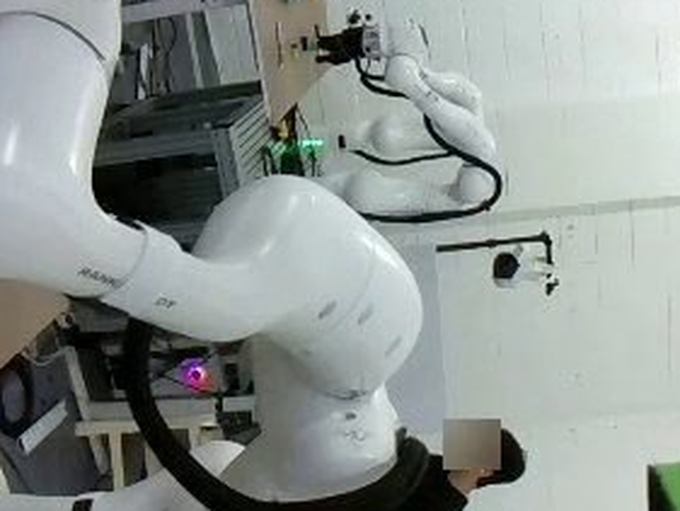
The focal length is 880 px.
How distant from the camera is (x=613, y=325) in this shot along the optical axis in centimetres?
390.5

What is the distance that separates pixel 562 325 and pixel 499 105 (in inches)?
41.78

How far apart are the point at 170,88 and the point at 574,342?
84.59 inches

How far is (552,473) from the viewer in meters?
3.794

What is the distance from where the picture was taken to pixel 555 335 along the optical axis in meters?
3.974

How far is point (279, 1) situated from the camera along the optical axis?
241.8 centimetres

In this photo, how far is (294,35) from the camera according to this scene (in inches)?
99.79

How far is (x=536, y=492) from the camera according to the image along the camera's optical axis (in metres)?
3.697

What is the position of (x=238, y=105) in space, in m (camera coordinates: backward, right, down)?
(-2.660, -0.313, -0.461)

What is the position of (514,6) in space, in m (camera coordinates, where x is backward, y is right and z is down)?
(-3.544, 0.727, -1.051)

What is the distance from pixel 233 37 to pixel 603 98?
166.4 cm

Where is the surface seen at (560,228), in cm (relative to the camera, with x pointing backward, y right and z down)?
(-381.3, 97.6, -12.0)

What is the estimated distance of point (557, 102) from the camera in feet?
11.925

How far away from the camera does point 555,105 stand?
11.926ft

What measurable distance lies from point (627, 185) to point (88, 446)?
97.03 inches

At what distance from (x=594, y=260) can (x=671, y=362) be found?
636 mm

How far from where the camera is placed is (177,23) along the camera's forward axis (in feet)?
12.260
